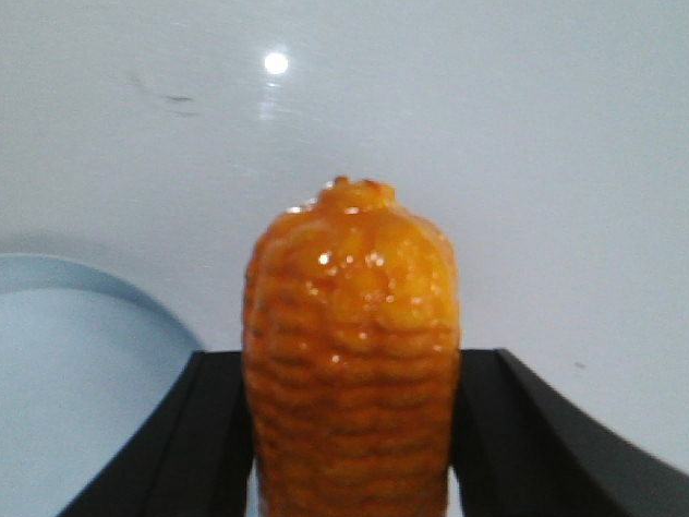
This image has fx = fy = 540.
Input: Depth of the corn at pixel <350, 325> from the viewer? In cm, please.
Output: Approx. 9.0 centimetres
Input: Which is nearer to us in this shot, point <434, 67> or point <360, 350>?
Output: Point <360, 350>
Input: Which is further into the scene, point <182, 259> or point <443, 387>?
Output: Point <182, 259>
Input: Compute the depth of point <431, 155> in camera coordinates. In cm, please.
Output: Approx. 23.9 centimetres
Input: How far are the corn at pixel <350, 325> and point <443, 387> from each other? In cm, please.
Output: Approx. 2.2 centimetres
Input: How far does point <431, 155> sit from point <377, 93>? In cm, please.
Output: Approx. 3.8 centimetres
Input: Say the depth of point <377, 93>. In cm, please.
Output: Approx. 24.4 centimetres
